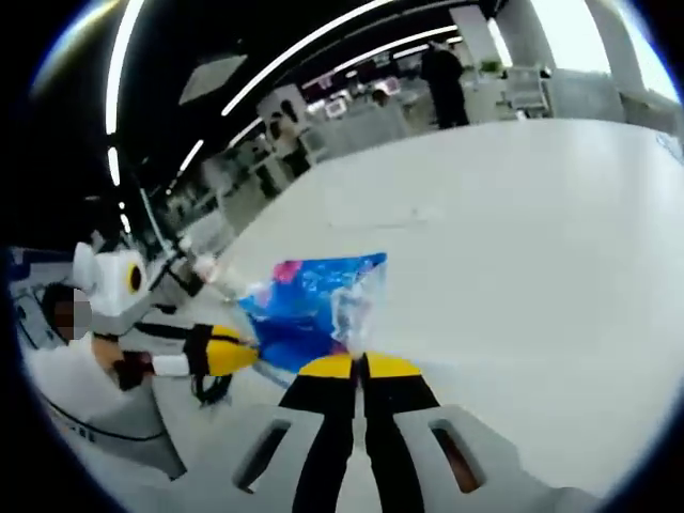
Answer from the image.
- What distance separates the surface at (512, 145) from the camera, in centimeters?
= 44.5
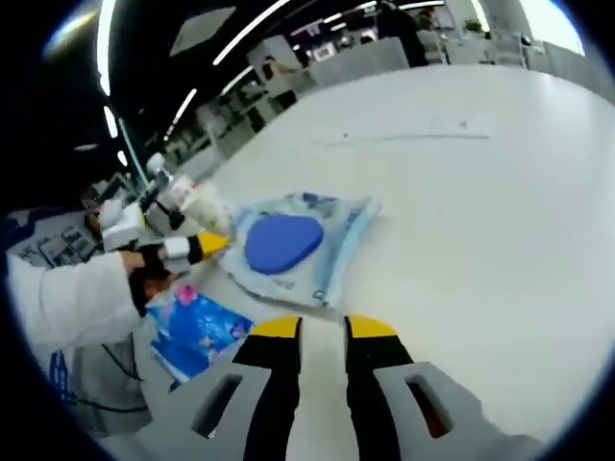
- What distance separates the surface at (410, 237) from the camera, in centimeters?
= 15.5
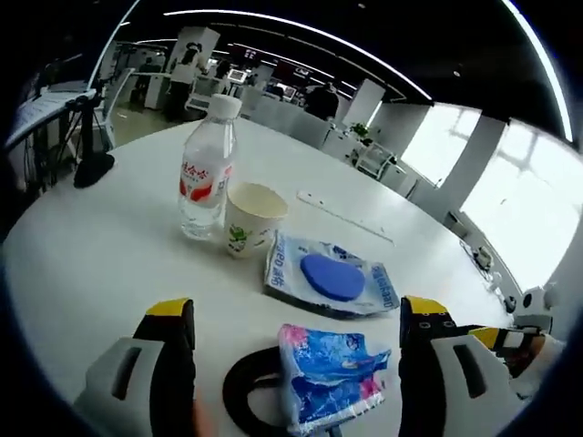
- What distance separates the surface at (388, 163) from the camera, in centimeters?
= 292.5
